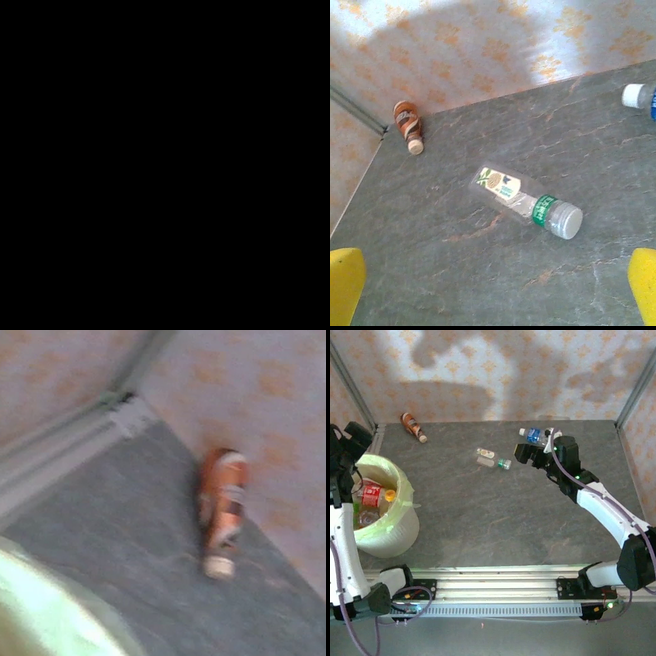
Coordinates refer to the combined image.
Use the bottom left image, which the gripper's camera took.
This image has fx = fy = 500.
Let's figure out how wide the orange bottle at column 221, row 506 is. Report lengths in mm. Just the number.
56
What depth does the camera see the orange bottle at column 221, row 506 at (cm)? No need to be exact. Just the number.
61
